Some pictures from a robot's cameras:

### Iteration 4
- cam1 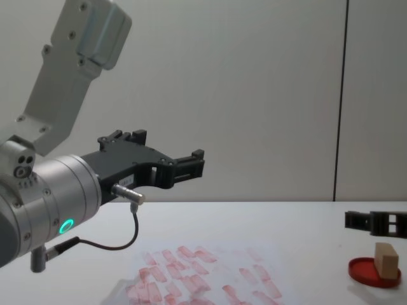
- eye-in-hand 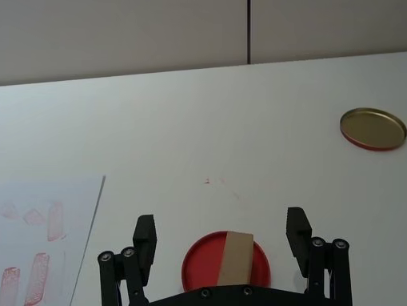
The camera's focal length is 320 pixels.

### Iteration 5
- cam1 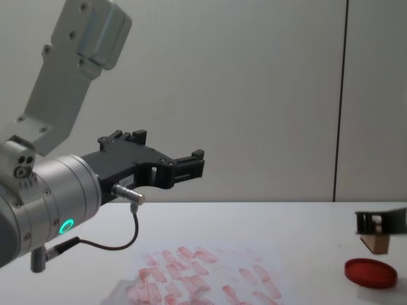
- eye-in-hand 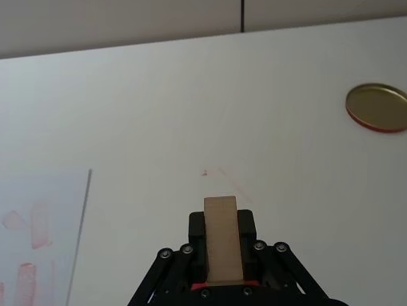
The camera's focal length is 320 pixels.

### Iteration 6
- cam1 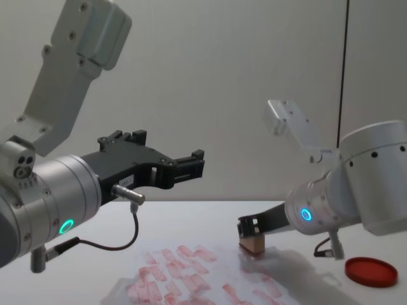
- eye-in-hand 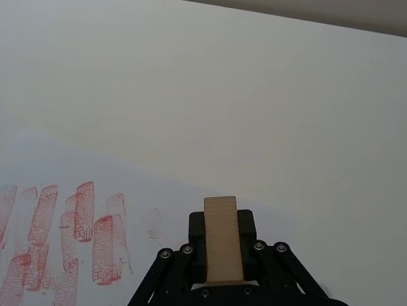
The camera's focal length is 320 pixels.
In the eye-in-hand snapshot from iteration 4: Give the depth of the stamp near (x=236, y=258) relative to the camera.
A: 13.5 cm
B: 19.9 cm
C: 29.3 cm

B

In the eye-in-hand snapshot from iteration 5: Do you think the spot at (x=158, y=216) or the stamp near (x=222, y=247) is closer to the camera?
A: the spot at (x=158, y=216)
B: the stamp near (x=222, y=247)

B

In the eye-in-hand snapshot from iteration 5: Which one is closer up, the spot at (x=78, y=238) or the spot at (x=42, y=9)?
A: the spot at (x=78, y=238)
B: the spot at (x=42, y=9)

A

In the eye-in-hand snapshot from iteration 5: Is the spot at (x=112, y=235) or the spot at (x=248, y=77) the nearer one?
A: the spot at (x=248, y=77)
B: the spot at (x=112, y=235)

B

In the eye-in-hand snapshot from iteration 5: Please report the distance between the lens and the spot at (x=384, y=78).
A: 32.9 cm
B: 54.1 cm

A

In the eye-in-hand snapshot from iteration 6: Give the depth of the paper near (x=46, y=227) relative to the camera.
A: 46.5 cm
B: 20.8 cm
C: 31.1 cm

B

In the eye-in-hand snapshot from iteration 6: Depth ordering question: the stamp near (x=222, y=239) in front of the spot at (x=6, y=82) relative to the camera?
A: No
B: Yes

B

